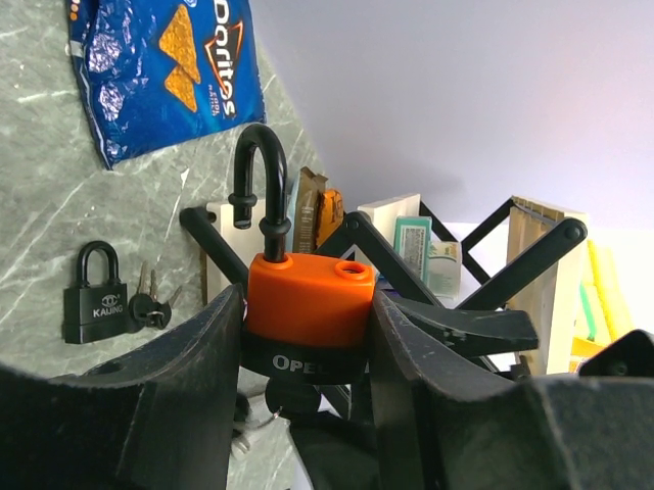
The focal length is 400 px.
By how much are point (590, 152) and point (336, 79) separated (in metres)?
0.480

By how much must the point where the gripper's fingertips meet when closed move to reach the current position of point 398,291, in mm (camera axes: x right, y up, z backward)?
(80, -27, -260)

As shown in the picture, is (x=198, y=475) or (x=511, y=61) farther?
(x=511, y=61)

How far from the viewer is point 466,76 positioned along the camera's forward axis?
25.04 inches

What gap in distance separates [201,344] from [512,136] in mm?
777

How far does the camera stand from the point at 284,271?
13.0cm

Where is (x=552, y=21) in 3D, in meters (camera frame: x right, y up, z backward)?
(0.303, 0.302, -0.529)

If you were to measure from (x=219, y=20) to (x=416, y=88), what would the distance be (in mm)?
345

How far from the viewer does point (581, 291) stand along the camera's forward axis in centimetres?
44.0

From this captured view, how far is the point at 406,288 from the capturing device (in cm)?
40.5

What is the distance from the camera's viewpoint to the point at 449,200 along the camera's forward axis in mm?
949

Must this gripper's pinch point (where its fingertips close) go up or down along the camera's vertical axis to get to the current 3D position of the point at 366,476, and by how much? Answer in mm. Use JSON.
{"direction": "down", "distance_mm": 56}

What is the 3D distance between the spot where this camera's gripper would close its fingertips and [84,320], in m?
0.280

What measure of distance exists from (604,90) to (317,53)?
45.0 centimetres

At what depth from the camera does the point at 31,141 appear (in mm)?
311

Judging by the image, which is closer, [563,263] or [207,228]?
[563,263]

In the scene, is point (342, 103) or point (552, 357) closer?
point (552, 357)

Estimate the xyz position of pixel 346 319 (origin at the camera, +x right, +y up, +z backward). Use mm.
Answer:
(7, -23, -130)

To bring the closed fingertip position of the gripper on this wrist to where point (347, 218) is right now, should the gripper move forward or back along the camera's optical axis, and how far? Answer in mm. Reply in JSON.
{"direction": "forward", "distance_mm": 266}

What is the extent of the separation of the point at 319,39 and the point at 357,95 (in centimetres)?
12.5

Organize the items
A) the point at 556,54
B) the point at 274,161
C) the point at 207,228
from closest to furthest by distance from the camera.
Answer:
the point at 274,161 < the point at 207,228 < the point at 556,54

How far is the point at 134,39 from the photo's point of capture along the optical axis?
353mm

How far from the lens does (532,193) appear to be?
0.861m

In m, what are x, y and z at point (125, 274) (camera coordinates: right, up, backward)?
(-0.206, -0.027, -0.408)

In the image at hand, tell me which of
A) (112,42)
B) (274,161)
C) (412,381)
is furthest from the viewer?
(112,42)

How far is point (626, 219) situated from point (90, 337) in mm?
1027

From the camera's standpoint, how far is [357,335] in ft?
0.434
